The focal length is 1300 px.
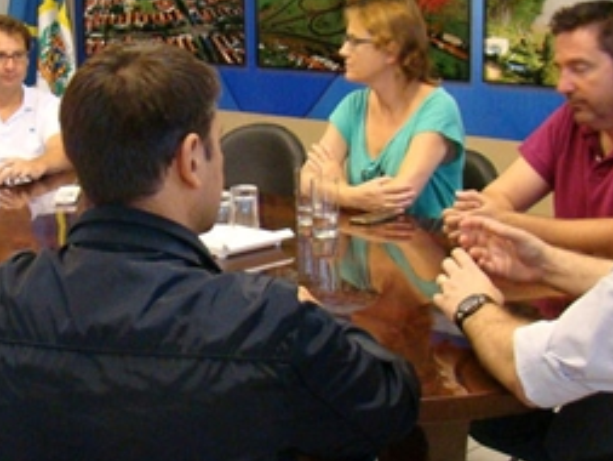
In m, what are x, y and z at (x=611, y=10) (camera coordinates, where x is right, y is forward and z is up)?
(0.65, 2.88, 0.47)

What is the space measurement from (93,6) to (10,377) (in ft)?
15.4

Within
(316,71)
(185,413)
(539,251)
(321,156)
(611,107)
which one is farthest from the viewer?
(316,71)

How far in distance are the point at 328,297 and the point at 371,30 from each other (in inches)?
45.1

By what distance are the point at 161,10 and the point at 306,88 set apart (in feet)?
2.87

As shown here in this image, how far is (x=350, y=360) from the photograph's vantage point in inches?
62.1

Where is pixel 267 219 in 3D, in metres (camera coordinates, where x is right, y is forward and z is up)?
(-0.10, 3.20, 0.03)

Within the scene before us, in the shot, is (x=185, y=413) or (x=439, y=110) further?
(x=439, y=110)

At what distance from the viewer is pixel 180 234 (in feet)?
5.29

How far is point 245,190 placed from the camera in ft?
10.0

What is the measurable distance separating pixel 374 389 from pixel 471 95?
10.6 ft

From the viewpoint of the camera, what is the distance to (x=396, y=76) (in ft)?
11.2

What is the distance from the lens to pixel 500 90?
4651 millimetres

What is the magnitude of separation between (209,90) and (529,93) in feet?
9.94

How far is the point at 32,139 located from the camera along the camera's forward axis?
13.9 feet

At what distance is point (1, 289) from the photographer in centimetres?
161

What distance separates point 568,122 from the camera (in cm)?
310

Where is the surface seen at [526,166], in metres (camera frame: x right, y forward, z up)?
(0.52, 3.19, 0.15)

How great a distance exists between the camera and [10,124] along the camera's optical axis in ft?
13.8

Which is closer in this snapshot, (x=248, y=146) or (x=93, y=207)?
(x=93, y=207)

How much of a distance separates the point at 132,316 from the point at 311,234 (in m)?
1.43

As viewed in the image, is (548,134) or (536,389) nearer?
(536,389)

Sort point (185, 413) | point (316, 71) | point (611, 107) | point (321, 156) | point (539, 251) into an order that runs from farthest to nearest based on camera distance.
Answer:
point (316, 71) → point (321, 156) → point (611, 107) → point (539, 251) → point (185, 413)
